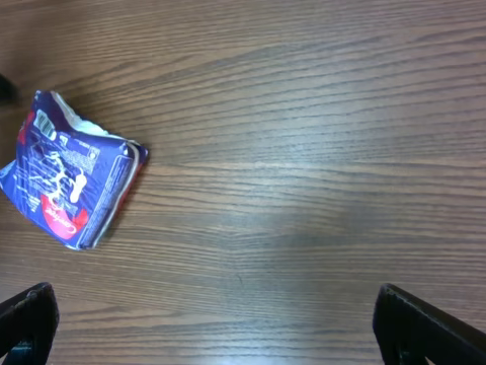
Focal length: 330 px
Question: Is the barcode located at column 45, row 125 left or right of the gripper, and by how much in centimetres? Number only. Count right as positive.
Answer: -17.5

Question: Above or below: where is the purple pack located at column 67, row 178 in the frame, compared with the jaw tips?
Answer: above

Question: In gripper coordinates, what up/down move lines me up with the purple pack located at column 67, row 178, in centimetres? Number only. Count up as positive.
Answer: -6.5

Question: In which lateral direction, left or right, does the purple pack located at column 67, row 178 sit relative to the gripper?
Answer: left

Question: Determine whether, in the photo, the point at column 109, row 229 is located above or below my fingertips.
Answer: above

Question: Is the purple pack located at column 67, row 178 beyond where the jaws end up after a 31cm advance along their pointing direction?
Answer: no

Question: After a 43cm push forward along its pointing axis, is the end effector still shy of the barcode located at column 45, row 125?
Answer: no

